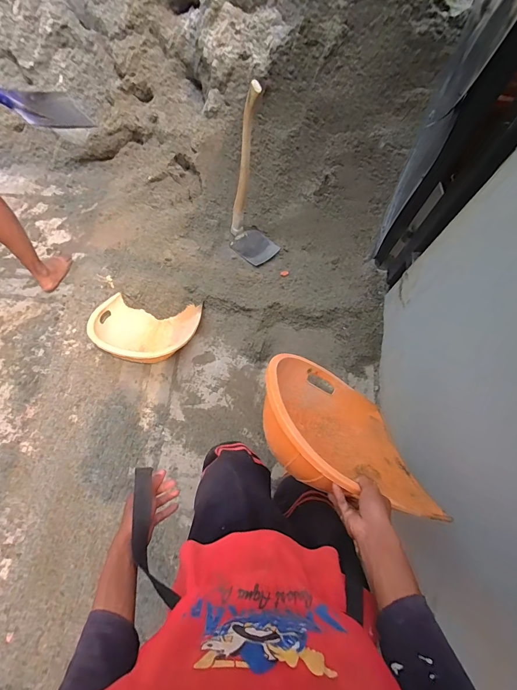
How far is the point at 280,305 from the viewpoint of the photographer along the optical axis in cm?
146.0

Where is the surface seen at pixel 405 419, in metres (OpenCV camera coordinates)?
(0.405, 0.205, 0.974)

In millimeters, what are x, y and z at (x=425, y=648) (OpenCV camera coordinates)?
(174, 316, 368)

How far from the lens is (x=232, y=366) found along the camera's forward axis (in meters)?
1.428

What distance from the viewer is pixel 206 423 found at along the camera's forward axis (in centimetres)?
135.7

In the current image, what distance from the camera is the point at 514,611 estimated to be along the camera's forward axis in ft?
1.579

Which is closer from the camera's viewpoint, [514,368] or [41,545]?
[514,368]

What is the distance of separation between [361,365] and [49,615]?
4.422 feet

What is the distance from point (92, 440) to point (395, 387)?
3.654 ft

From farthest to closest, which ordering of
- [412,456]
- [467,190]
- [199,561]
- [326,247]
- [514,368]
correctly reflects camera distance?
[326,247], [412,456], [467,190], [514,368], [199,561]

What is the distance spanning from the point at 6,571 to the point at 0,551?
0.237 ft

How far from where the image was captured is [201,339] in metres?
1.486

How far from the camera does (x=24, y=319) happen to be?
155.0 centimetres

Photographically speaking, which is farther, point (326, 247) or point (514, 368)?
point (326, 247)

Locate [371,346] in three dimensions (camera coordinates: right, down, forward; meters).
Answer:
(0.431, 0.006, 1.347)

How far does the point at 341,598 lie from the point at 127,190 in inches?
77.25

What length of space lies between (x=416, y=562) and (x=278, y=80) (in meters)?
1.568

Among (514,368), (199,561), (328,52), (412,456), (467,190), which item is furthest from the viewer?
(328,52)

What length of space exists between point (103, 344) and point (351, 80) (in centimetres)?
132.7

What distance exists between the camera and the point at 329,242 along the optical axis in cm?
159.7

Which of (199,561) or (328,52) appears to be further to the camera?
(328,52)

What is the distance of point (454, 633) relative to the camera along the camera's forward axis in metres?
0.592

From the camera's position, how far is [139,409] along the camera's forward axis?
1.391 metres
